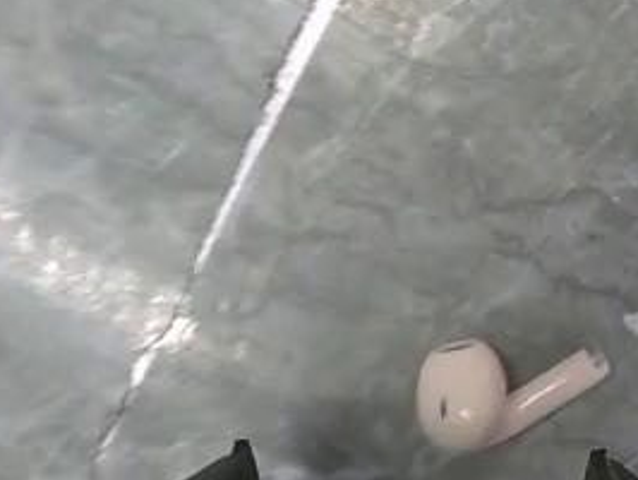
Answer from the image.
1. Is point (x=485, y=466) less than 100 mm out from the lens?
No
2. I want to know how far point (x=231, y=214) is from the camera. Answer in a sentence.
Point (x=231, y=214) sits about 162 mm away.
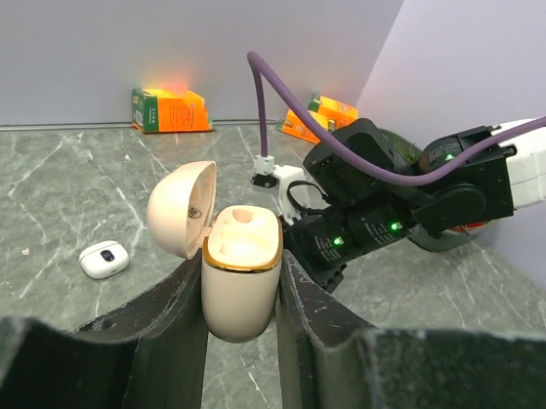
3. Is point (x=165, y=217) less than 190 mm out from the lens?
Yes
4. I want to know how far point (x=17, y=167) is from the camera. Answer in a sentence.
Point (x=17, y=167) sits about 555 mm away.
